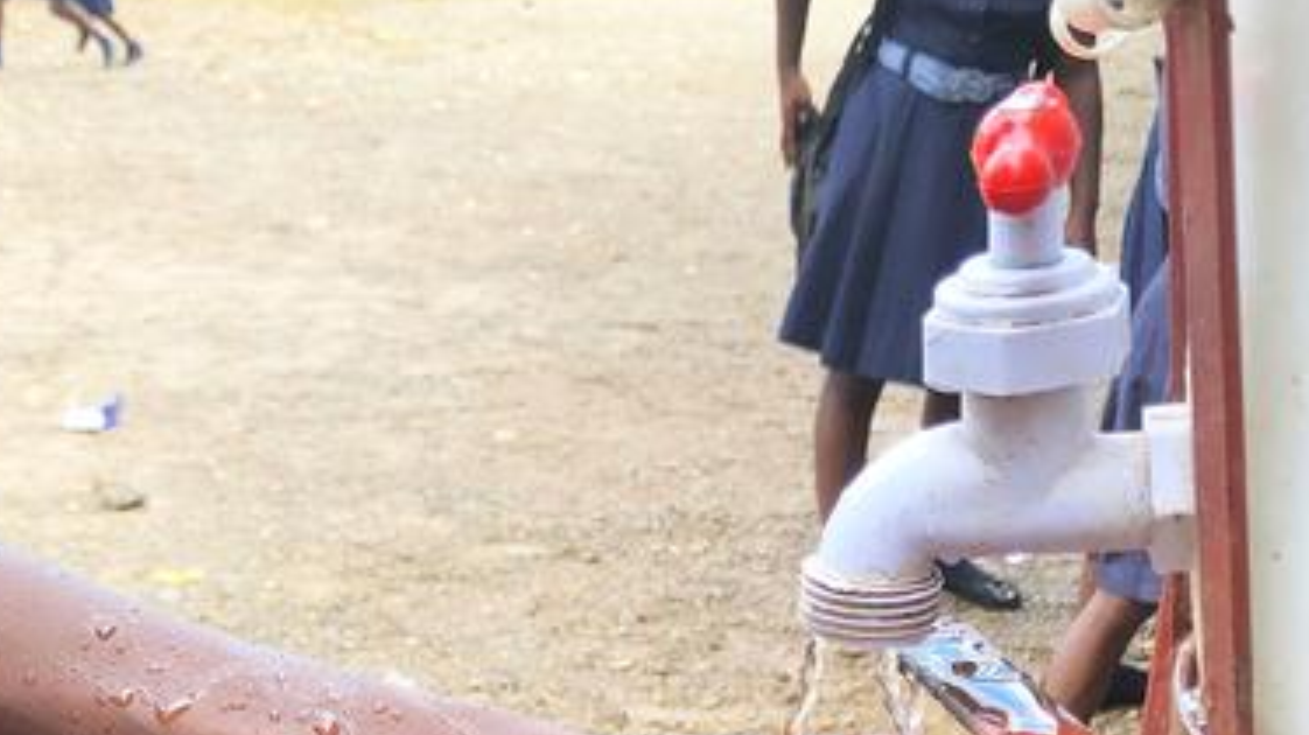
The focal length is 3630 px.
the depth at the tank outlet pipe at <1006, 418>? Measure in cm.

approximately 64.4cm

